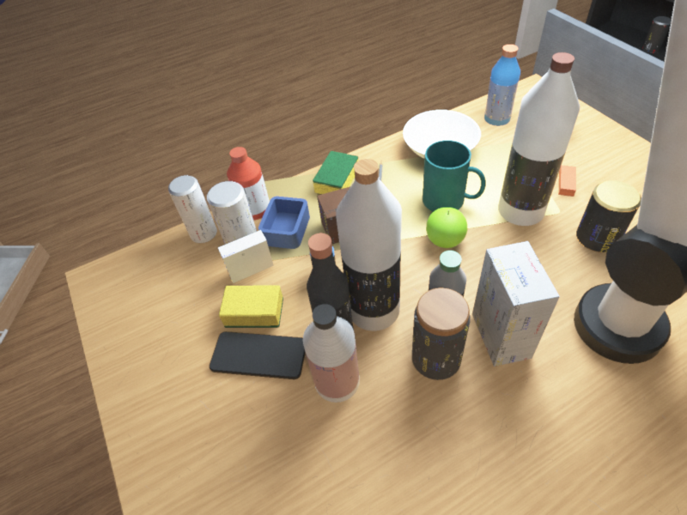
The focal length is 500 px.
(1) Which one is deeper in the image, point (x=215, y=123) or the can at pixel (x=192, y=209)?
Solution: Point (x=215, y=123)
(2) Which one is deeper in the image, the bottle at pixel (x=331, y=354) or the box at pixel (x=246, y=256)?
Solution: The box
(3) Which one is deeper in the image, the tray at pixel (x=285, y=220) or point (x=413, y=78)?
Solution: Point (x=413, y=78)
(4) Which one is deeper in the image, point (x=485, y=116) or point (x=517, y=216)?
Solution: Point (x=485, y=116)
